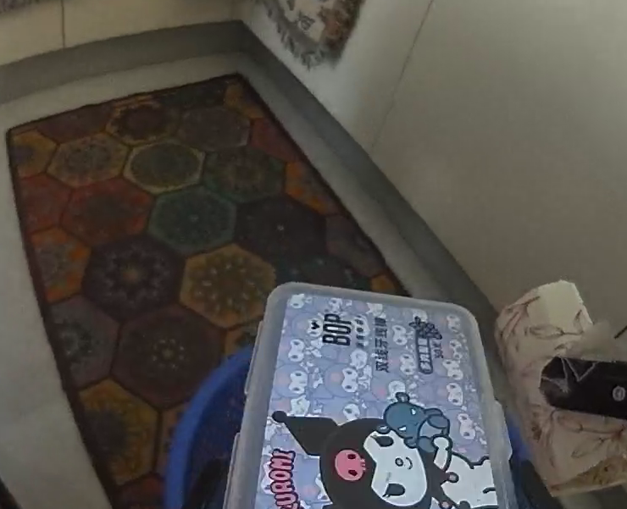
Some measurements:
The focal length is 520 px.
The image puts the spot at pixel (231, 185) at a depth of 74.8 cm.
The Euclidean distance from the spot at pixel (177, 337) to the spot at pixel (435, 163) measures 40.1 cm.
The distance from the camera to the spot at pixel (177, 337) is 58.8 cm.
